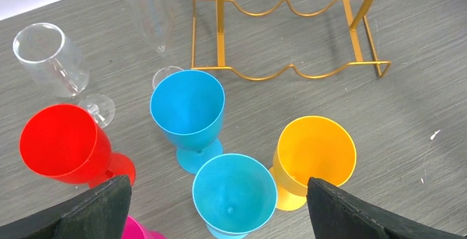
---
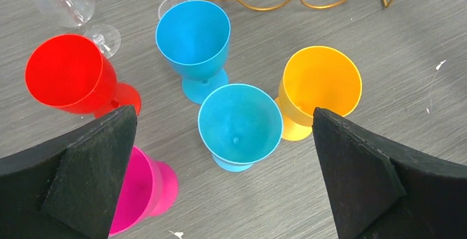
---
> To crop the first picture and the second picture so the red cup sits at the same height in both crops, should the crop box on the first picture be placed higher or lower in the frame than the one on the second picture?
Lower
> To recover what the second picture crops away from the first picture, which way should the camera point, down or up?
Up
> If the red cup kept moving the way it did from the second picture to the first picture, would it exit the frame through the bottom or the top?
The bottom
